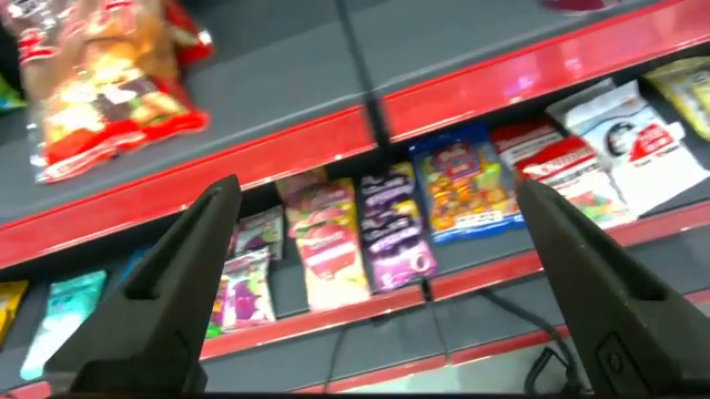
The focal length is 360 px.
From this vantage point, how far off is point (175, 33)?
414 millimeters.
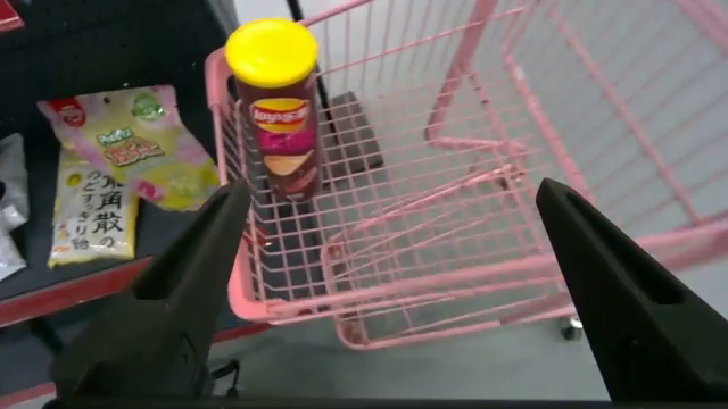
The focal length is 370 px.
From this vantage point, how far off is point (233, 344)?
987 millimeters.
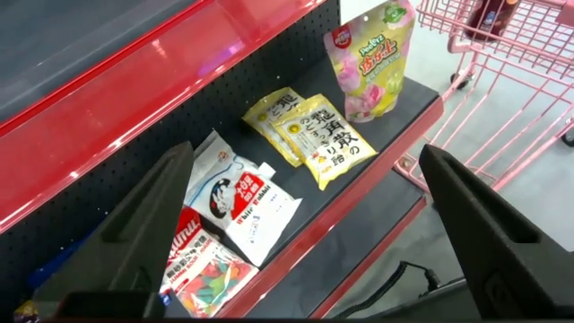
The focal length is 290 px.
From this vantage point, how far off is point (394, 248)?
949 millimeters.
